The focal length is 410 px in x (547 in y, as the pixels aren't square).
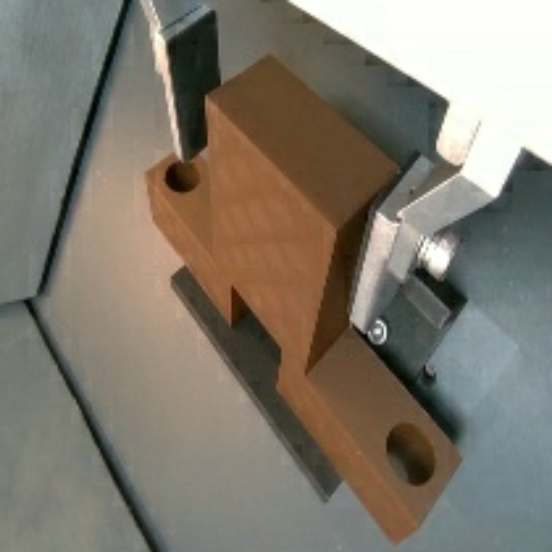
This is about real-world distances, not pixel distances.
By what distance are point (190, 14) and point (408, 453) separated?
0.510 feet

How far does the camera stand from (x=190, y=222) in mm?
205

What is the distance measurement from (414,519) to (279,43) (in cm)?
19.0

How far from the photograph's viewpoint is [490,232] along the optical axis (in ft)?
0.597

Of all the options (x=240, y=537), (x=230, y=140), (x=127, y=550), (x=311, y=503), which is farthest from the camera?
(x=127, y=550)

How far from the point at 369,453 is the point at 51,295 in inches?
12.04

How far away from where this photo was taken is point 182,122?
0.153 m

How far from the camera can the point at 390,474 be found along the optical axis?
0.158 m

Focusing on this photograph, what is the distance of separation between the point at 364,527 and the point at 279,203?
5.81 inches

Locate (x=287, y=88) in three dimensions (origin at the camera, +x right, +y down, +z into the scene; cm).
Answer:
(0.4, -4.9, 14.4)

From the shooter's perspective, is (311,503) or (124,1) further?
(124,1)

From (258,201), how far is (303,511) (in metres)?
0.150

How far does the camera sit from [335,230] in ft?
0.383

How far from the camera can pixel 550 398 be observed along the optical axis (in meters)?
0.172

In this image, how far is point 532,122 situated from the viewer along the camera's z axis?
0.061 metres

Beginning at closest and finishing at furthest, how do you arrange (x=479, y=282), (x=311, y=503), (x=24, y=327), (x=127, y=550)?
(x=479, y=282) < (x=311, y=503) < (x=127, y=550) < (x=24, y=327)

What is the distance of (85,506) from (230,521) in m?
0.120

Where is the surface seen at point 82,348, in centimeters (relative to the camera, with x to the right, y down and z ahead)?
(-16.1, 4.5, 33.1)

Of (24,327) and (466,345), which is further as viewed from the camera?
(24,327)

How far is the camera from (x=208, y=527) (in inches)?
10.44

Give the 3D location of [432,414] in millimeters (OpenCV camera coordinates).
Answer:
(73, 49, 195)

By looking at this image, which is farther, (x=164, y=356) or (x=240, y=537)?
(x=164, y=356)

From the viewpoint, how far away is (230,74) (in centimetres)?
24.9
